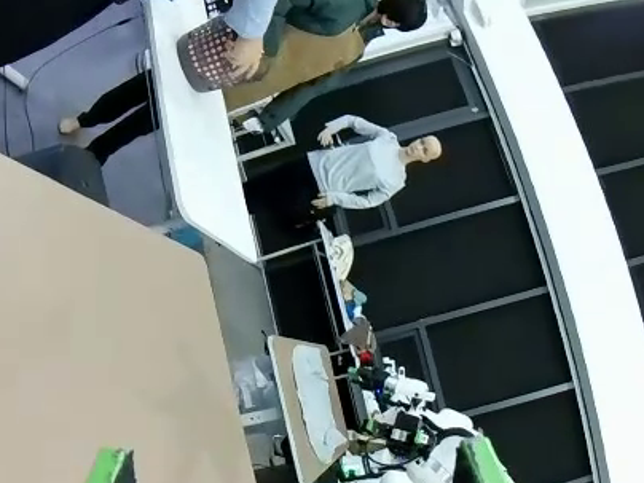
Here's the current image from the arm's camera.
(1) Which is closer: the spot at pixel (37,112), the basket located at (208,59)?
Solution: basket located at (208,59)
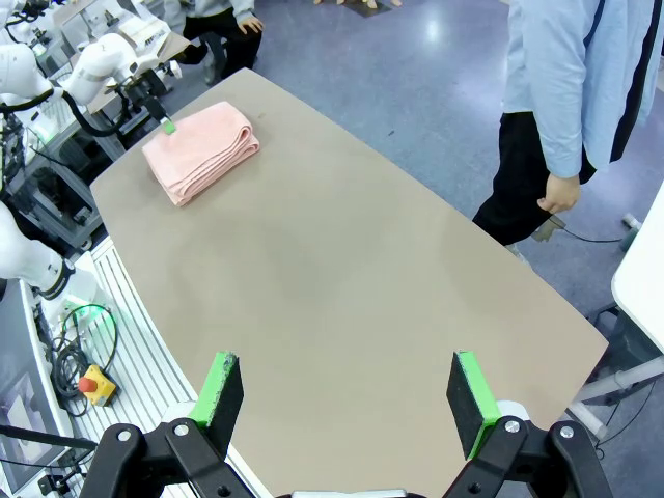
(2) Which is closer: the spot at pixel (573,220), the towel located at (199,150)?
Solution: towel located at (199,150)
